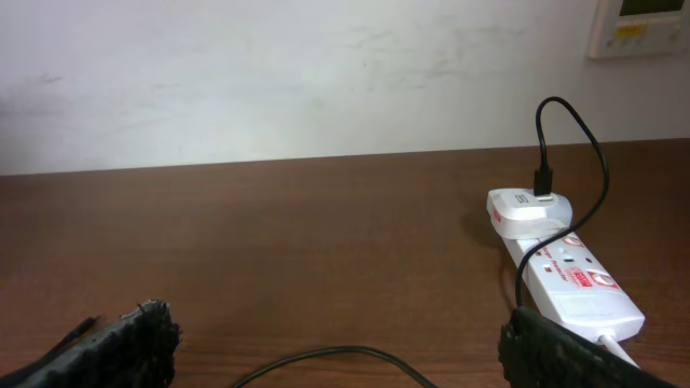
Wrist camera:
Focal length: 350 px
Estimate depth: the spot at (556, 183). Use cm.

48.9cm

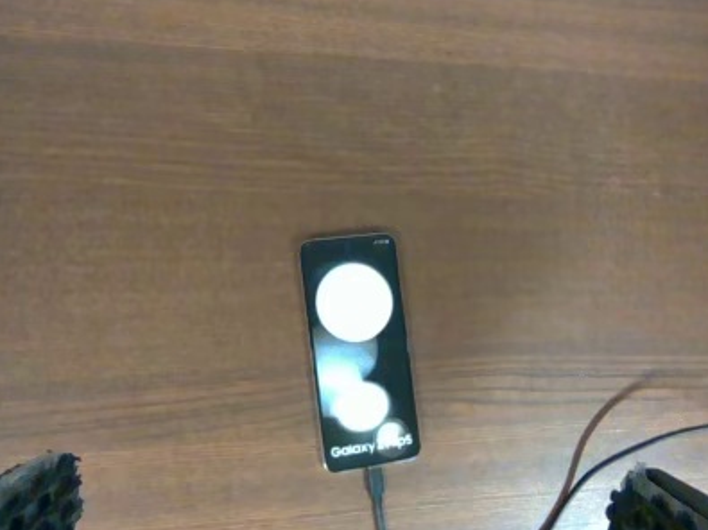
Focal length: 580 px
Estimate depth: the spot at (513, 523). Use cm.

43.0cm

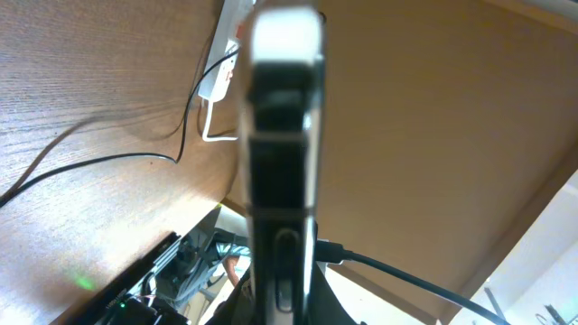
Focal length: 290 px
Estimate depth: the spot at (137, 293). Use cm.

53.8cm

